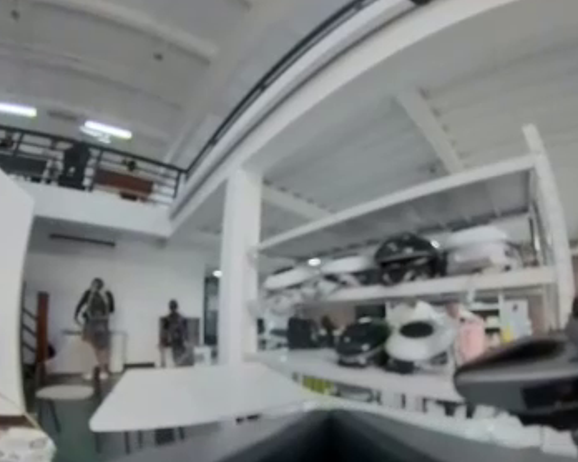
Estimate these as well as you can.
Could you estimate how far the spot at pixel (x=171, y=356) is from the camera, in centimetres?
I'd say 444.8 cm.

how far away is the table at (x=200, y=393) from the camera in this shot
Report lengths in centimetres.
I'd say 77.2 cm.

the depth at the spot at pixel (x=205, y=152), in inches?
Somewhere near 161.3 in.

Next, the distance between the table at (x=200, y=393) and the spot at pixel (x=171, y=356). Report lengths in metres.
It comes to 4.607 m.

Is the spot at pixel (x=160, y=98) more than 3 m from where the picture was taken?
Yep

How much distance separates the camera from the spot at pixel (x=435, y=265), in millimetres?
981 mm from the camera.

